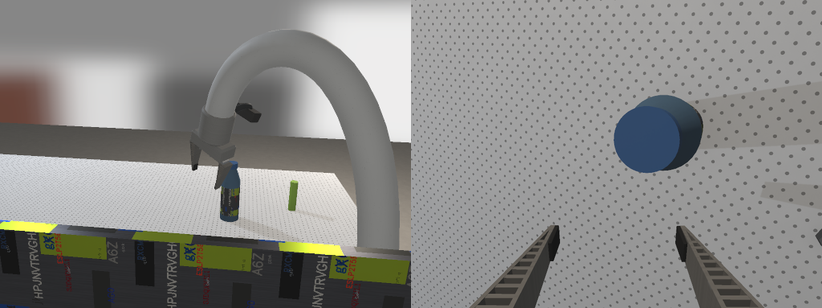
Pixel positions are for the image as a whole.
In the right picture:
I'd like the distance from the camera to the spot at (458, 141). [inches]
Approx. 13.7 in
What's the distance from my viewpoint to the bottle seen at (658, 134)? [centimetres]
Approx. 11.0 cm
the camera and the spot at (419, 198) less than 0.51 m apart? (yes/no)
Yes
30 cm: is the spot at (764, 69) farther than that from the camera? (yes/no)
No
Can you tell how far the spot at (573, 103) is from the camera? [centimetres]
Approx. 28.3 cm
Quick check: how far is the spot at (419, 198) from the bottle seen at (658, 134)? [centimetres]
Approx. 44.0 cm
